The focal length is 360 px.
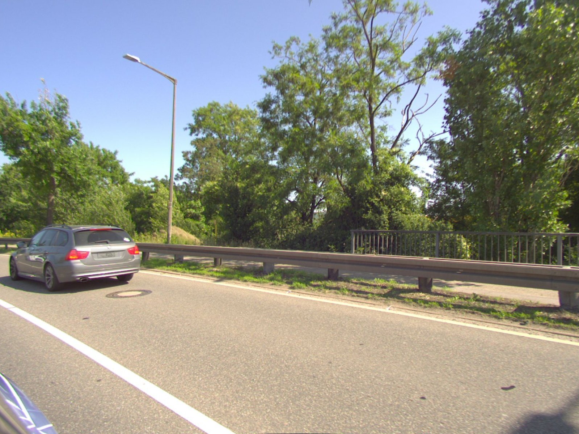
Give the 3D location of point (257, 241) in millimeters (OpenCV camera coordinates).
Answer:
(-1206, 899, 13745)

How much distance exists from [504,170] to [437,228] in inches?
82.2

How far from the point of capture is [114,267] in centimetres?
696

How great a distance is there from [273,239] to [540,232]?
9.00 meters

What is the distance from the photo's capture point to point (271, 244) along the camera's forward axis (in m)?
13.6

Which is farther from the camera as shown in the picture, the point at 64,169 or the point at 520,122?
the point at 64,169

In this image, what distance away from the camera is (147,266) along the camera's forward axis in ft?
24.4

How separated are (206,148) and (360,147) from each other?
22246mm

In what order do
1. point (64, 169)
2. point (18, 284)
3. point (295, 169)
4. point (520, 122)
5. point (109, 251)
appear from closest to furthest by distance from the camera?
point (109, 251) < point (520, 122) < point (18, 284) < point (295, 169) < point (64, 169)

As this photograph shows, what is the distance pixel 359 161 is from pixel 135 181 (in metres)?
46.6

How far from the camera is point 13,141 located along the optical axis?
17.9 m

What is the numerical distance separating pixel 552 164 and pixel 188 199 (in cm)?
2616

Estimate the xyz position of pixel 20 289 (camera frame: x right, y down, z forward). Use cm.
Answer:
(-609, 160, 840)

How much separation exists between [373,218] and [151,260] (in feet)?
21.5

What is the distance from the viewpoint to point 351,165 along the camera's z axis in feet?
32.1

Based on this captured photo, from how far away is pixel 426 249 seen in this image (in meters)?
9.24

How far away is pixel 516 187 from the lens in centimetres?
822

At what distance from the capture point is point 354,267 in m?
6.77

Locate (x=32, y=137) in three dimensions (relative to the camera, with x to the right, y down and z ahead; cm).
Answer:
(-1202, -361, 1731)

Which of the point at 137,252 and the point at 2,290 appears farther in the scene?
the point at 2,290

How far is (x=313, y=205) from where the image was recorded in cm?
1532

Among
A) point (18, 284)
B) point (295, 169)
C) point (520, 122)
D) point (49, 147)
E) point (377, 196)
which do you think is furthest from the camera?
point (49, 147)

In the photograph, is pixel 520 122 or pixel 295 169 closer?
pixel 520 122
